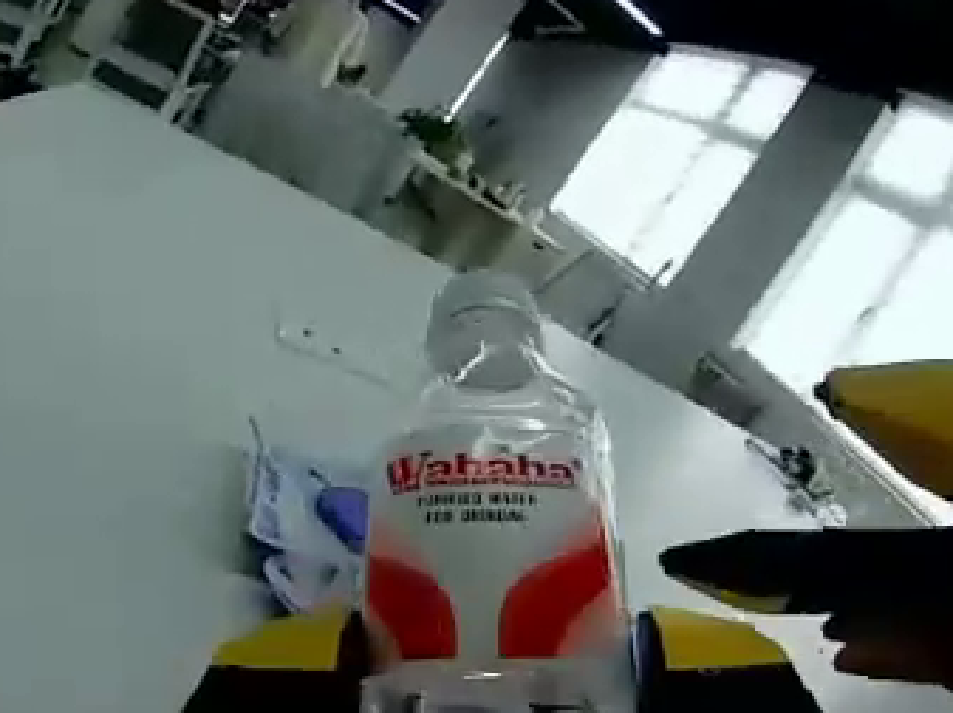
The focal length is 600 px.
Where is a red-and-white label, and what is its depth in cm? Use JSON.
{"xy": [487, 555], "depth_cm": 9.5}
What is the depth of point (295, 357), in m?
0.500
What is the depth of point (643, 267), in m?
3.768
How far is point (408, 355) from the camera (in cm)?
67.3
